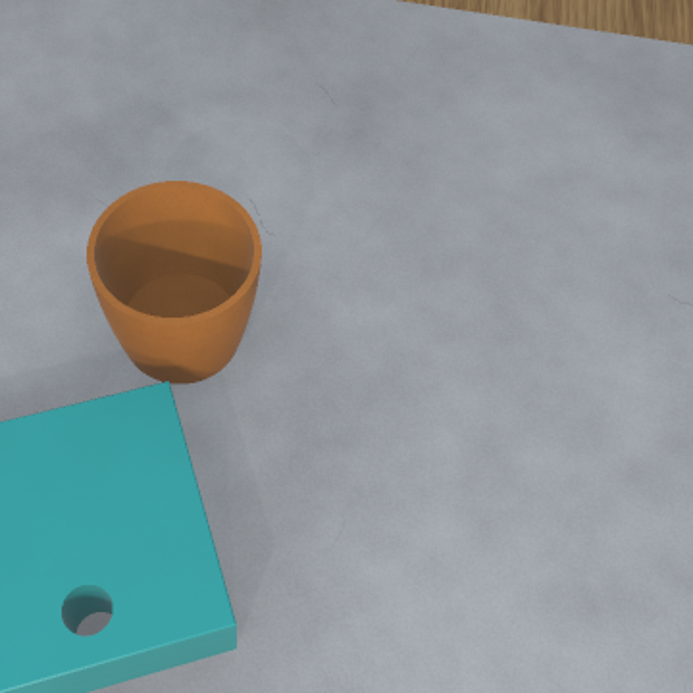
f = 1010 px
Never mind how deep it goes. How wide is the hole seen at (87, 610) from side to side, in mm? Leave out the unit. 14
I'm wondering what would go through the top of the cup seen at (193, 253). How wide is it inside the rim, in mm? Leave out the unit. 48
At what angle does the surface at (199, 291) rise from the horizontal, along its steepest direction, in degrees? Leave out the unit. 0
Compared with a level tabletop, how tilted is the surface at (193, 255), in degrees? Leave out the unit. 81
